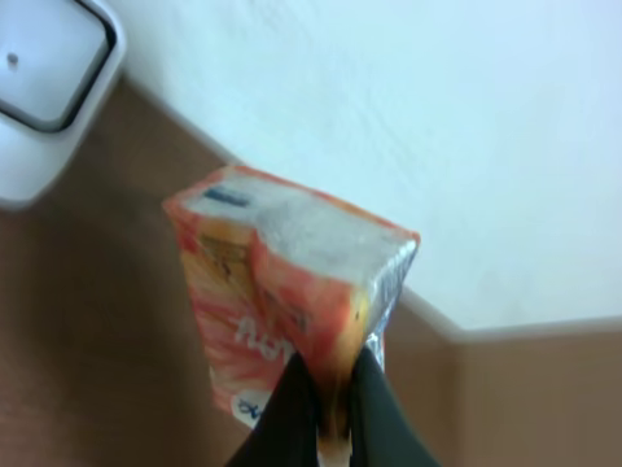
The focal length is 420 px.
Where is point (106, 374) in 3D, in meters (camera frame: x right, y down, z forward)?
(-0.145, 0.100, 0.304)

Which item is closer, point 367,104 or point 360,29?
point 360,29

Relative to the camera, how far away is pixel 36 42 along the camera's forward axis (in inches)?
9.28

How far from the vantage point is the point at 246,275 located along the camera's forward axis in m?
0.096

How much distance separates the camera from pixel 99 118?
1.119 ft

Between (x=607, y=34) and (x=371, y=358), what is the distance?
0.968 feet

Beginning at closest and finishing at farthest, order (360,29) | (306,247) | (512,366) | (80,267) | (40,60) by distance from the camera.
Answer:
(306,247), (40,60), (360,29), (80,267), (512,366)

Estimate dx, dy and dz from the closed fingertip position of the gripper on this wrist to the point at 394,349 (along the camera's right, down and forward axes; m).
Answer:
(0.124, 0.141, 0.539)

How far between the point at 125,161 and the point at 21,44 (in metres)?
0.128

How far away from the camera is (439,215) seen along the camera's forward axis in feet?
1.513

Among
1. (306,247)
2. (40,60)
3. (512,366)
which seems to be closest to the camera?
(306,247)

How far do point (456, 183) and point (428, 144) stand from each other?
62mm

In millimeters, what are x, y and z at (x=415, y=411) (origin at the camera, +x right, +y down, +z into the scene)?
(161, 274, 641)

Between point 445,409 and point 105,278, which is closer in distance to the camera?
point 105,278

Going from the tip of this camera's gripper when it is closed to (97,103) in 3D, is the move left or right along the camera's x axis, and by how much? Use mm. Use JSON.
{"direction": "left", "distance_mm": 132}

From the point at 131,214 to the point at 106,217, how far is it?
0.067 ft

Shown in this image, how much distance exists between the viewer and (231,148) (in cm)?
41.4

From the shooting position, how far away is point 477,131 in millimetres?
349

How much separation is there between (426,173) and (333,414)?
350 millimetres

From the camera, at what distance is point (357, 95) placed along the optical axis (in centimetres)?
33.5

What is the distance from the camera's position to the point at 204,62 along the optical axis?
33.1cm

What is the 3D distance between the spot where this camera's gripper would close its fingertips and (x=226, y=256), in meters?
0.037

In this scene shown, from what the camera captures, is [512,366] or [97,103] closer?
[97,103]

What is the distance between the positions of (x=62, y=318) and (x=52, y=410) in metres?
0.058

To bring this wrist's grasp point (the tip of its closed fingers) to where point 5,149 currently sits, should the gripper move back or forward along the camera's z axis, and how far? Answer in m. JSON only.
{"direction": "forward", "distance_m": 0.132}

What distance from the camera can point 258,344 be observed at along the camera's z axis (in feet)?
0.343

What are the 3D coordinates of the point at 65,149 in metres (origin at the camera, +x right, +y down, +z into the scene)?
(-0.142, -0.048, 0.247)
